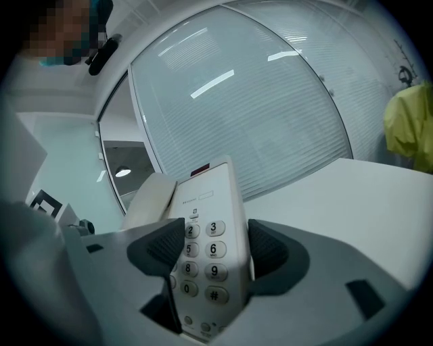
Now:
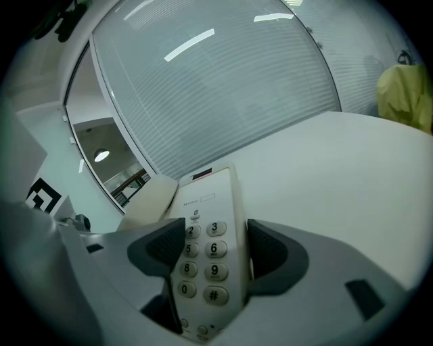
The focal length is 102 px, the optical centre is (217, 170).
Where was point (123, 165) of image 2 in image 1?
[141, 184]
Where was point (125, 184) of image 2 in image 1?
hidden
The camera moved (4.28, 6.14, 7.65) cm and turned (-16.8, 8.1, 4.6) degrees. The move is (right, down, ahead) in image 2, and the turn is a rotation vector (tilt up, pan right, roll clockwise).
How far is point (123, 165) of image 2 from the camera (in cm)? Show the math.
Match in image 1: (141, 184)
Lens distortion: too large to triangulate
Depth ≈ 386.4 cm
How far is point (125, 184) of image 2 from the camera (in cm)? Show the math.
Match in image 1: hidden, so can't triangulate
Depth ≈ 119.9 cm
